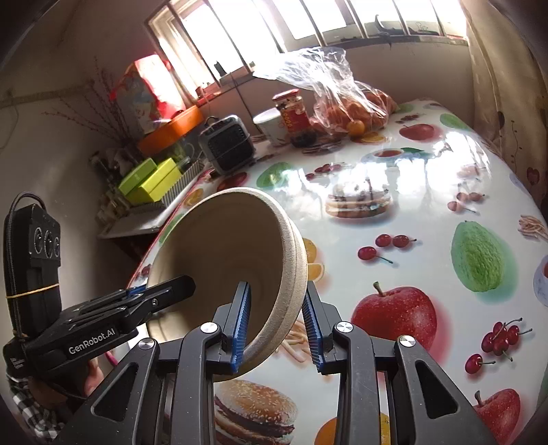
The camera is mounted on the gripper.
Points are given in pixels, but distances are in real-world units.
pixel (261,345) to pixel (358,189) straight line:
265 mm
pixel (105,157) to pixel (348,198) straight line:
1242 mm
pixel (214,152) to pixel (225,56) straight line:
460 mm
